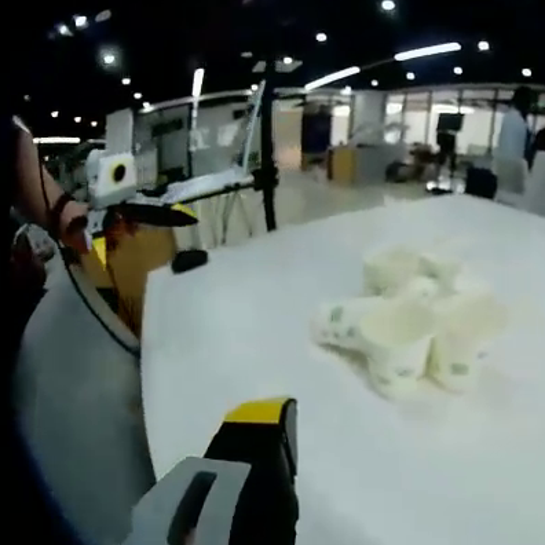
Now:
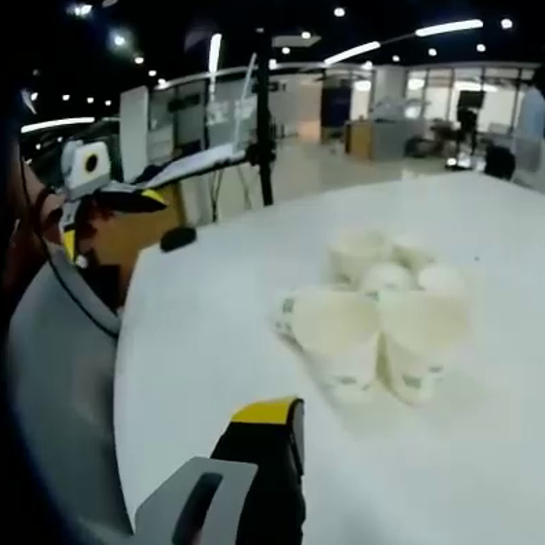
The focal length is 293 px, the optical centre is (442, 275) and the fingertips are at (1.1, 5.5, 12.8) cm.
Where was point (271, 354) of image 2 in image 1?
[316, 360]
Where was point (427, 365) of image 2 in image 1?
[475, 352]
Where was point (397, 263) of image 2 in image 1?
[424, 274]
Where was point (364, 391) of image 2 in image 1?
[416, 382]
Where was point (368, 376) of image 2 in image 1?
[421, 368]
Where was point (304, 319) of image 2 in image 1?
[372, 319]
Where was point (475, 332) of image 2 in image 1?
[507, 327]
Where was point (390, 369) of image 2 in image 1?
[436, 363]
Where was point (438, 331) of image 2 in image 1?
[481, 325]
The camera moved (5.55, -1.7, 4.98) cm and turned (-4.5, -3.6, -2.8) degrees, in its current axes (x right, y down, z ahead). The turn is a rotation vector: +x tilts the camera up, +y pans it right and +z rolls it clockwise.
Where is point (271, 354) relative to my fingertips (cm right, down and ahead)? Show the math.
Same point in image 1: (316, 360)
Lens distortion: too large to triangulate
Depth ≈ 26.9 cm
Right of the camera ≈ -18.4 cm
Down from the camera ≈ 8.5 cm
From the fingertips = (right, down, depth) - fingertips = (-18.4, 8.5, 26.9) - (1.1, 5.5, 12.8) = (-19.5, 3.0, 14.1) cm
Between the fingers? no
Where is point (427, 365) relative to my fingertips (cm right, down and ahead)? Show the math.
Same point in image 1: (475, 352)
Lens distortion: small
Without the rotation = (475, 352) rotated by (4.5, 3.6, 2.8) degrees = (490, 330)
Disparity in x = 490 - 427 = 63 px
Pixels from centre = 490 - 442 = 48 px
Depth = (focal length × move right - pixels from centre × move ahead) / disparity = (293 × 5.55 - 48 × 4.98) / 63 = (1626.15 - 239.04) / 63 = 1387.11 / 63 = 22.0 cm
Right of the camera ≈ -1.2 cm
Down from the camera ≈ 7.0 cm
From the fingertips = (right, down, depth) - fingertips = (-1.2, 7.0, 22.0) - (1.1, 5.5, 12.8) = (-2.3, 1.5, 9.2) cm
Between the fingers? no
